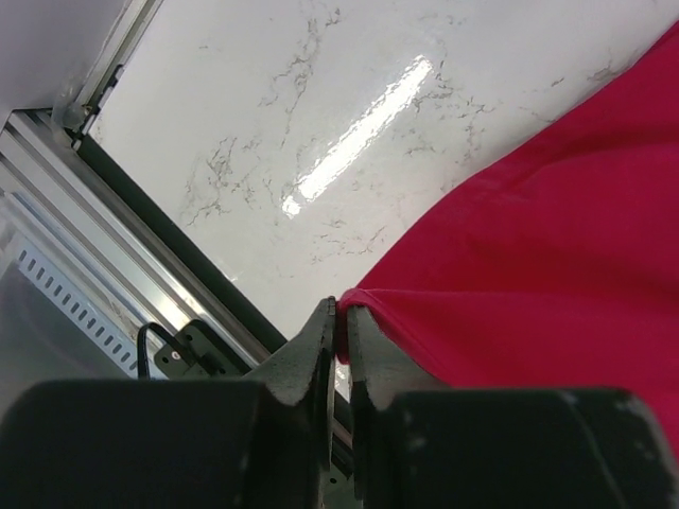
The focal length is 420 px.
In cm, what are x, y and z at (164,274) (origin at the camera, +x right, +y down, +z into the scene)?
(-15.1, 1.5, 34.6)

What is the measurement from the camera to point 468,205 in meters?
0.242

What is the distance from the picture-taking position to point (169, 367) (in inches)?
14.46

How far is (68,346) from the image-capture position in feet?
1.353

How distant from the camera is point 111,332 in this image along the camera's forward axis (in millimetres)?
381

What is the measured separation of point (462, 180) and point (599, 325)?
0.112 meters

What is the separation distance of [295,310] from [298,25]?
19.8cm

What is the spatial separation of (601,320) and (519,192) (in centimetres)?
8.1

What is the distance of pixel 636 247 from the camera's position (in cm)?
21.7

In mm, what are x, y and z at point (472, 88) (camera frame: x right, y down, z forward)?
(74, -97, 240)

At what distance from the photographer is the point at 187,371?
1.190ft

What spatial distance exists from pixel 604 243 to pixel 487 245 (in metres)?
0.059

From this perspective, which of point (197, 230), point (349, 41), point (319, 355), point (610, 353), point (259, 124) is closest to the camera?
point (319, 355)

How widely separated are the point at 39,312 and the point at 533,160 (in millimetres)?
456

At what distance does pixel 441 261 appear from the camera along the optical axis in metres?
0.242

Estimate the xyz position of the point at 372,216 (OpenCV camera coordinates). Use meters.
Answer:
(0.019, -0.027, 0.283)

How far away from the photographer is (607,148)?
0.221 m

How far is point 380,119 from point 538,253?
123 mm

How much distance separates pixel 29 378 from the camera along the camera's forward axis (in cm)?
45.0

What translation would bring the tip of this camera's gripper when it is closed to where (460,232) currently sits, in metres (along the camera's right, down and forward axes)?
(0.068, -0.032, 0.090)

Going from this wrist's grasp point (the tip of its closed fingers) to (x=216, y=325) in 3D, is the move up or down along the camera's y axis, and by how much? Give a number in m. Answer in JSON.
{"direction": "down", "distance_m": 0.040}

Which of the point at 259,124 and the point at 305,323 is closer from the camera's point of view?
the point at 305,323

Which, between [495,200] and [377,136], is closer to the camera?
[495,200]

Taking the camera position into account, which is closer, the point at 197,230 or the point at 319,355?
the point at 319,355

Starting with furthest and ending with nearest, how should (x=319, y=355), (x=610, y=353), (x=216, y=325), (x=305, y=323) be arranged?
(x=216, y=325)
(x=610, y=353)
(x=305, y=323)
(x=319, y=355)

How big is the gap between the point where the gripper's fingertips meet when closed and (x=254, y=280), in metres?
0.191

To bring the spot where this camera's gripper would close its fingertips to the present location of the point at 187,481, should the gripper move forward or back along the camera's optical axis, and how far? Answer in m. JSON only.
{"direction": "back", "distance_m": 0.116}
